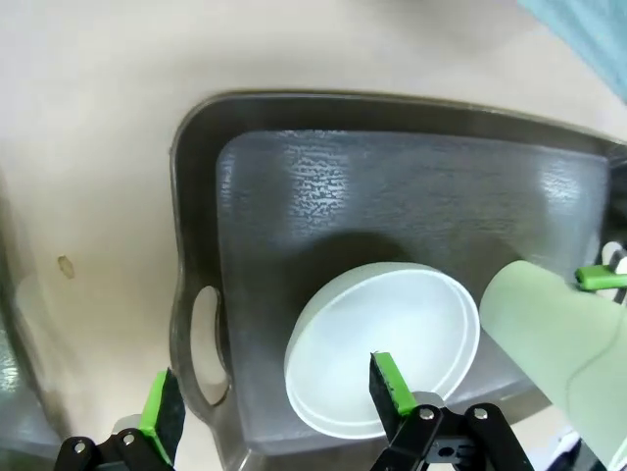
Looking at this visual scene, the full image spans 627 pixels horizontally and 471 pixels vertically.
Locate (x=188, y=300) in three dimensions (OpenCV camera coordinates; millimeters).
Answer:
(-61, 30, 178)

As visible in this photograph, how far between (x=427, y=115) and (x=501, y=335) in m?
0.162

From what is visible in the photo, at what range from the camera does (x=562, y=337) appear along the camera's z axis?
16.6cm

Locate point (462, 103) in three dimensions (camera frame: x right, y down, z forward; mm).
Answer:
(87, -77, 173)

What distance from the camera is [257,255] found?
20.3 cm

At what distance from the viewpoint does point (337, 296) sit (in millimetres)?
162

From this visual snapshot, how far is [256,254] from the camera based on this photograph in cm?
20.2

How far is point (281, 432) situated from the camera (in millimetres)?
251

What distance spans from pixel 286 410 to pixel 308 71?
0.750 feet

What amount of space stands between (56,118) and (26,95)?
1.08 inches

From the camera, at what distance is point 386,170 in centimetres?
20.2

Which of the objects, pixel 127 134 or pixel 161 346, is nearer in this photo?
pixel 127 134

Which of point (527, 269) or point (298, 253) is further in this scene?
point (527, 269)

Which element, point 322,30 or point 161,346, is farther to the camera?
point 161,346

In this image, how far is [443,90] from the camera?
0.647 feet

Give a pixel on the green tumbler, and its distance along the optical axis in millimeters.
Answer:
[558, 348], 166 millimeters

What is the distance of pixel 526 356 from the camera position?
193 millimetres

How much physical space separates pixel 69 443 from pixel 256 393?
0.167m
